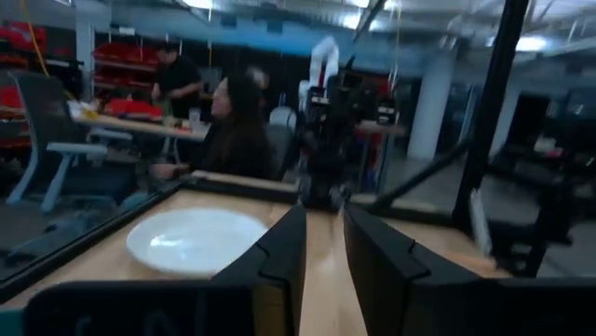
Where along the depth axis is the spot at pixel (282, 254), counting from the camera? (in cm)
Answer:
6.9
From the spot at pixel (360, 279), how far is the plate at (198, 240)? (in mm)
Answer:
511
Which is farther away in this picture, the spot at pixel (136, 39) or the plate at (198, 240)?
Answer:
spot at pixel (136, 39)
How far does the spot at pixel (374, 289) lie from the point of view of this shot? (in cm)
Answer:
7.7
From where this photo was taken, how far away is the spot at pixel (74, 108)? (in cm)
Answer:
238.3
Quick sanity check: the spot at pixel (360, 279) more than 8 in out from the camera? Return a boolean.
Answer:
false
